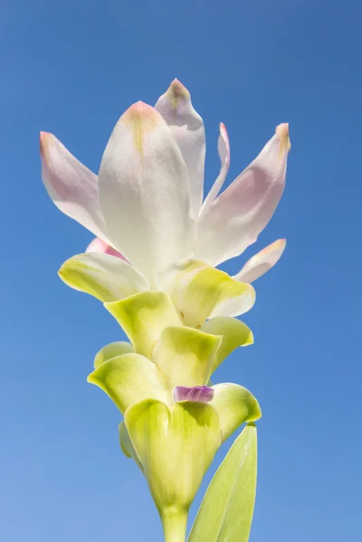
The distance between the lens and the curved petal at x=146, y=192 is 0.242 metres.
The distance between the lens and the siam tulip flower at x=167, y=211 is 0.246 metres.
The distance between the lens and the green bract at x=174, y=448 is 0.228 metres.
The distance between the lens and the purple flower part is 0.230 metres.
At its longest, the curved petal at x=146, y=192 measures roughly 0.050 metres.
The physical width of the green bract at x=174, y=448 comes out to 0.027 metres.
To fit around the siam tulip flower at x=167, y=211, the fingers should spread 0.072 metres.
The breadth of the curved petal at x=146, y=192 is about 0.024 metres.
